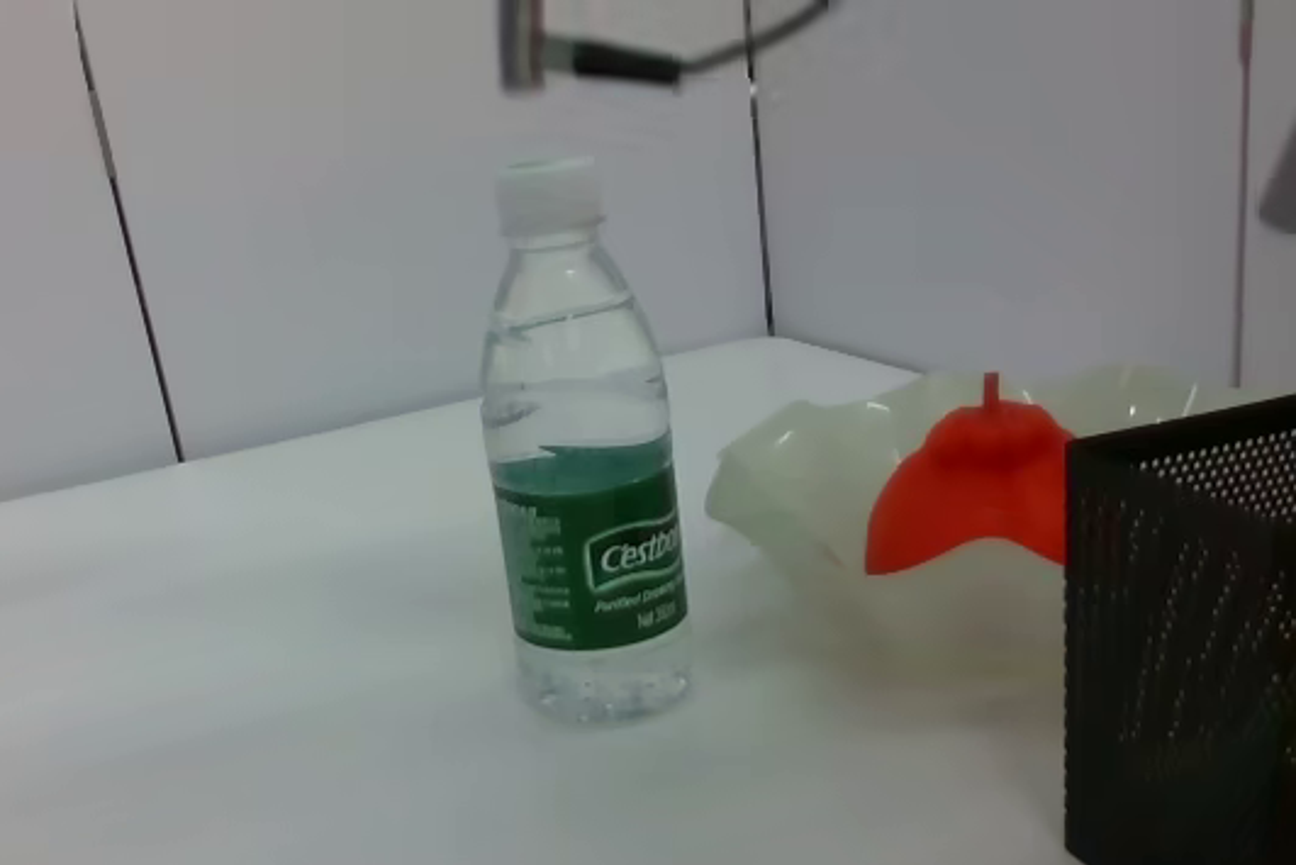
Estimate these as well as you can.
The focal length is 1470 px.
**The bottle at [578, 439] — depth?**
I'd say 45.2 cm.

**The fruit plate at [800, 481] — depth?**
I'd say 57.5 cm.

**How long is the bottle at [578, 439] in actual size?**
close to 17.6 cm

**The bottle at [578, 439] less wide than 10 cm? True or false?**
True

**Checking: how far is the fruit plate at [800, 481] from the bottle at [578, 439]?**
approx 15.3 cm

